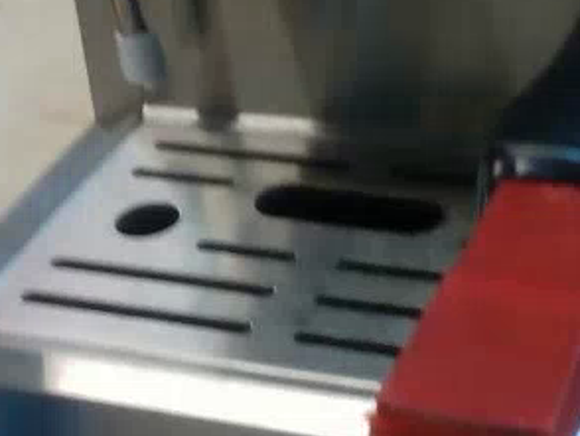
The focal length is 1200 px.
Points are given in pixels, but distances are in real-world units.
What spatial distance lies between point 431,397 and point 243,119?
269mm

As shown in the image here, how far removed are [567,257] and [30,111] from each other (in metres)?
0.424

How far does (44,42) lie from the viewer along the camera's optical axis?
1.979 ft

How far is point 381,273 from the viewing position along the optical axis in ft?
1.057

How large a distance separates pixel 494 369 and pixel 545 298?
1.4 cm

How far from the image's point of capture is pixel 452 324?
144 millimetres

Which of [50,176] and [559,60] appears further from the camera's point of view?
[50,176]

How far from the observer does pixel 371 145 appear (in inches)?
14.84

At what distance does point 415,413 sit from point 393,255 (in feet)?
0.639

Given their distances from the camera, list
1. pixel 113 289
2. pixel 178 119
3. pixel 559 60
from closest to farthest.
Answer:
pixel 559 60, pixel 113 289, pixel 178 119

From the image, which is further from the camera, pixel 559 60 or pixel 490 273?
pixel 559 60

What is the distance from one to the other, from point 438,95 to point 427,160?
2.0 centimetres

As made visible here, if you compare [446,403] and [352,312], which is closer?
[446,403]

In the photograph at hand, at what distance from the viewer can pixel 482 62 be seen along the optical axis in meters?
0.353

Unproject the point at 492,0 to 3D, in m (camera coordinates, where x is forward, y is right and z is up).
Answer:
(0.341, 0.057, 0.061)

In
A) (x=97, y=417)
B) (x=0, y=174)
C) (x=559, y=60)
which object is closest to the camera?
(x=559, y=60)

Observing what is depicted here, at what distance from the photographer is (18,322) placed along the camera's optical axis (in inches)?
12.84

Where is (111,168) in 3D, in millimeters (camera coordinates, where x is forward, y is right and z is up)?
(386, -55, 15)

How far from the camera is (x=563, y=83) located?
17.8 centimetres

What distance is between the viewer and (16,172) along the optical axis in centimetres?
50.5

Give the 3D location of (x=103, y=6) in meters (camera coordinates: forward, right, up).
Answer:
(0.393, -0.057, 0.065)

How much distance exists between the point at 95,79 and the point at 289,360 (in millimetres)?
155

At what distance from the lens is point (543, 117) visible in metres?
0.170
